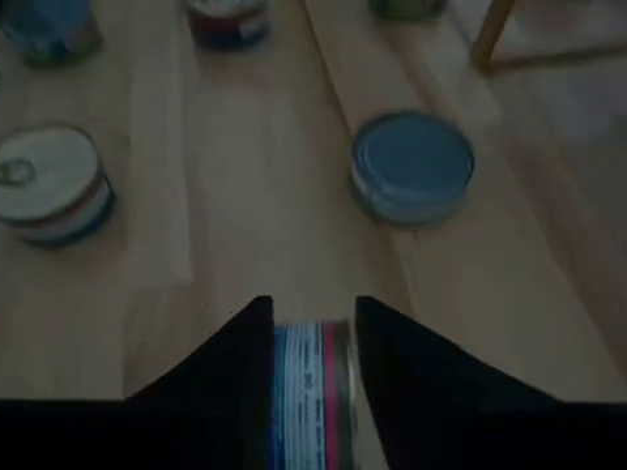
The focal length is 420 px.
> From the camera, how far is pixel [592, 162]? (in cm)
35.2 cm
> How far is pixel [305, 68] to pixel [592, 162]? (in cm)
25.5 cm
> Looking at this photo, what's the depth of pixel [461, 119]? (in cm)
37.3 cm
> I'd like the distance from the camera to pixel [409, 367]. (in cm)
7.3 cm
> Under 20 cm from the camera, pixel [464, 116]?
no
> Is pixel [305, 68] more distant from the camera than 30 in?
no
